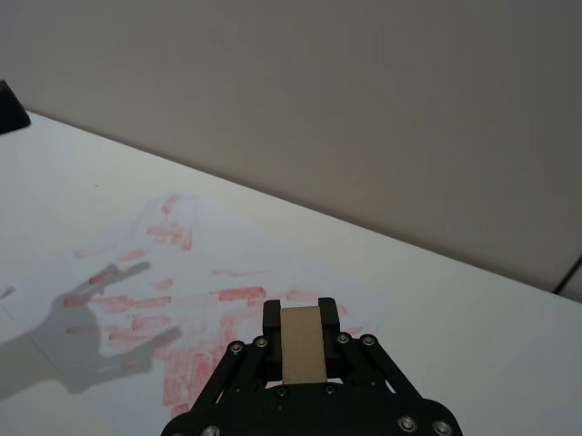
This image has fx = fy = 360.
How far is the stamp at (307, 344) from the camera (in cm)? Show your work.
True size: about 1.7 cm
Endpoints: (281, 346), (323, 344)
Apparent size = sqrt((323 - 281)^2 + (346 - 344)^2) = 42 px
Depth = focal length * true size / apparent size = 360 * 1.7 / 42 = 14.6 cm
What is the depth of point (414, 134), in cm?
30.8
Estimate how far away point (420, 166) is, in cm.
32.3
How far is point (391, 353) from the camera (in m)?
0.285
